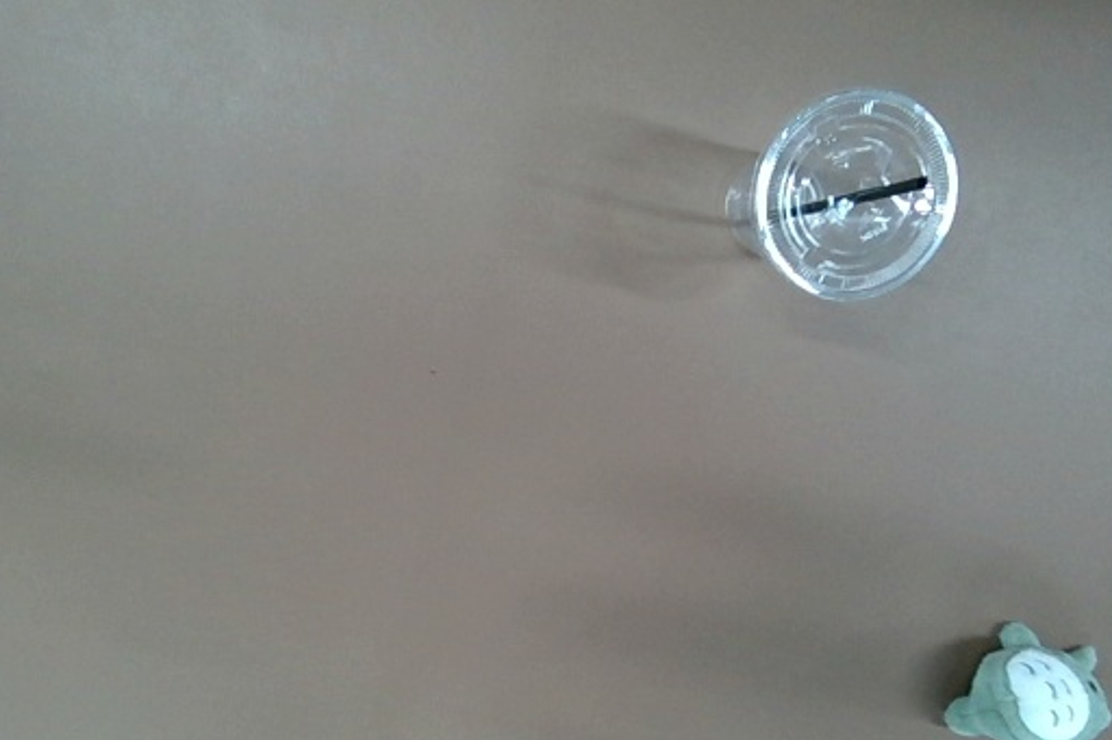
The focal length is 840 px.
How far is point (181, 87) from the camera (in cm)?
51.9
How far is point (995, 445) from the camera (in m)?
0.586
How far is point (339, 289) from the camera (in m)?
0.554
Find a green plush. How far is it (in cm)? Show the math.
Pixel: (1034, 697)
Endpoints: (976, 674), (1110, 719)
Size in pixels = sqrt((1110 - 976)**2 + (719 - 674)**2) = 141 px
Physical size ~ 10.0 cm
Depth = focal length * physical size / size in pixels = 840 * 10.0 / 141 = 59.6 cm
